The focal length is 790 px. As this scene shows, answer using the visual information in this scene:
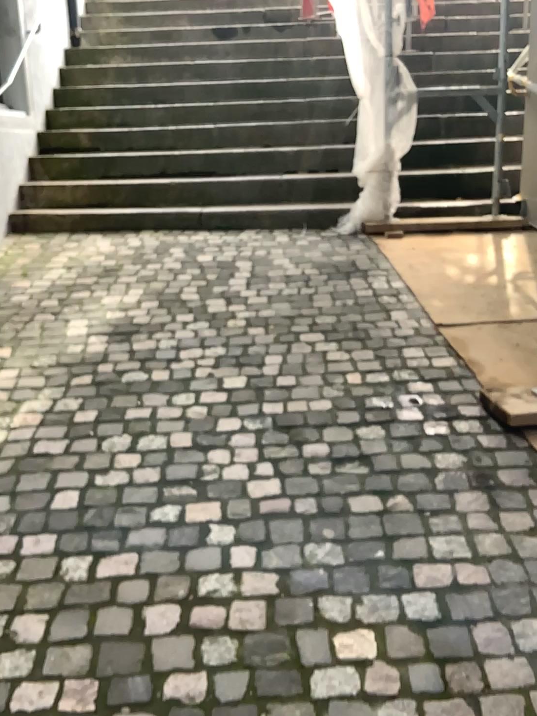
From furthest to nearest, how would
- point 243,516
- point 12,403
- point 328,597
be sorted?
point 12,403 → point 243,516 → point 328,597

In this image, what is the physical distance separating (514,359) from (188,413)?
126 cm

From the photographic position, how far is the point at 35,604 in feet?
6.19

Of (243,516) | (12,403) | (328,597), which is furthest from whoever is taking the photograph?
(12,403)

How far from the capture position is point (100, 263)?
4385 mm

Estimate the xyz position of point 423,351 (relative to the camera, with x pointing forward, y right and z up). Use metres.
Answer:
(3.13, 0.62, 0.03)

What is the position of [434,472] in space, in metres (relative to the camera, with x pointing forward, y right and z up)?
(2.33, 0.49, -0.34)

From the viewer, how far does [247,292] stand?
3838 millimetres

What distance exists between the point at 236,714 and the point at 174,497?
31.3 inches

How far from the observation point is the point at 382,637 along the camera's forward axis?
173 centimetres

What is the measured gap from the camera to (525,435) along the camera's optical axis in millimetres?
2504

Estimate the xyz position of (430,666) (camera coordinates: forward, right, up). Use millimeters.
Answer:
(1650, 341, -649)

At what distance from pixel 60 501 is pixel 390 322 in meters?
1.70

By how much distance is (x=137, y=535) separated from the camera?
2.12 metres

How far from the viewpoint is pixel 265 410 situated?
108 inches

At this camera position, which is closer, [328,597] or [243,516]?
[328,597]

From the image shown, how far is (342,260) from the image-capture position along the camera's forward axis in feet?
14.0

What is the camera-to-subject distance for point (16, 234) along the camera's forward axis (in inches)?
198

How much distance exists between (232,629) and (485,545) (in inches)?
27.0

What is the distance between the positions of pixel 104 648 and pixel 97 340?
181cm

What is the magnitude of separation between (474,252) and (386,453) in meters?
2.15
